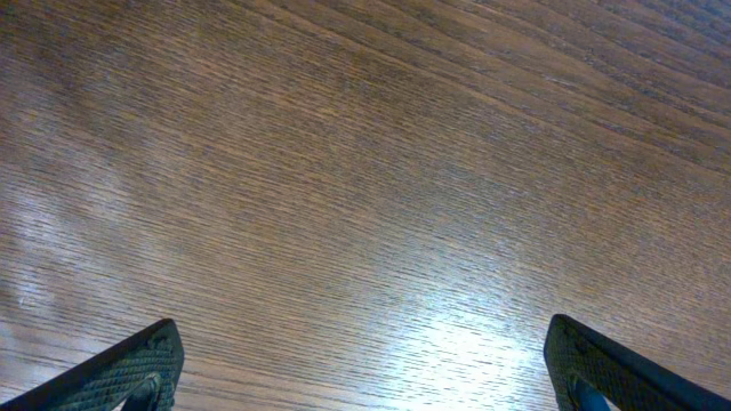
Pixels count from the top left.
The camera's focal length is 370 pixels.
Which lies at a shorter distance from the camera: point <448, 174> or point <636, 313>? Point <448, 174>
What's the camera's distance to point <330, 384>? 16.8 centimeters
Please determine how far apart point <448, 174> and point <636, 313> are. 10.9 centimeters
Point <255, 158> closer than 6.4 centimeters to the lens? No
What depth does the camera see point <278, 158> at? 13.1 centimeters
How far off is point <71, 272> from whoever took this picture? 14.4 centimeters
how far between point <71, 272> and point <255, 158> 8.9 centimeters
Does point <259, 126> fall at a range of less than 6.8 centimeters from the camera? No
